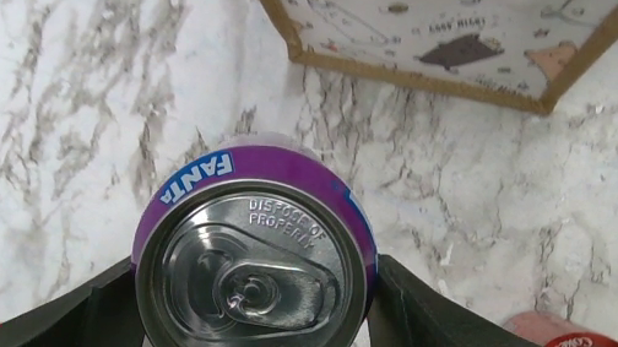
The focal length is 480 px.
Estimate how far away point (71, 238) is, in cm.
46.7
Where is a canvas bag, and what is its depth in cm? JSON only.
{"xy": [475, 19], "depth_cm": 28.3}
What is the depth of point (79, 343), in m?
0.10
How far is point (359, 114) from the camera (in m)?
0.41
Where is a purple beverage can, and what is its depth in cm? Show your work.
Location: (254, 248)
Endpoints: (145, 331), (361, 210)
Size in pixels = sqrt((361 - 145)^2 + (331 - 210)^2) = 248 px
Physical size: about 6.1 cm
Distance = focal length * physical size / size in pixels = 480 * 6.1 / 248 = 11.8 cm
